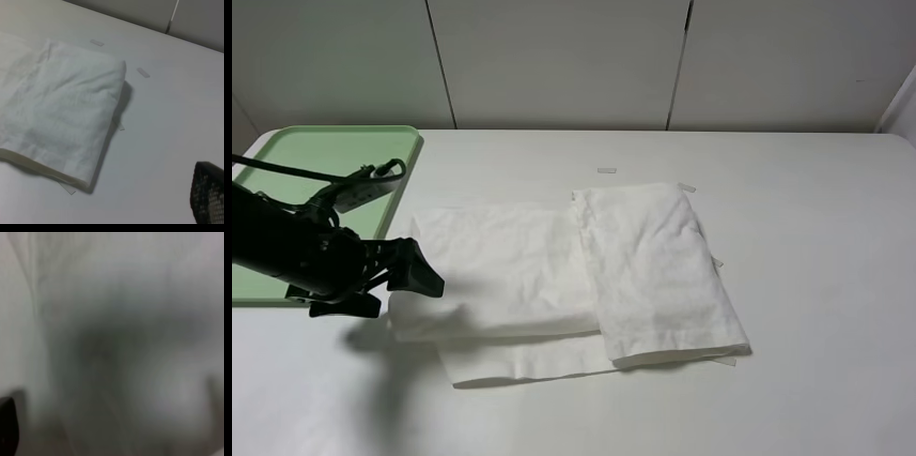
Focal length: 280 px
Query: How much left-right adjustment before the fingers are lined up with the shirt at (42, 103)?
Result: For the shirt at (42, 103): 4.7 centimeters to the left.
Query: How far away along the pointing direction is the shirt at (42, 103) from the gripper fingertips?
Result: 27.0 centimeters from the fingertips.
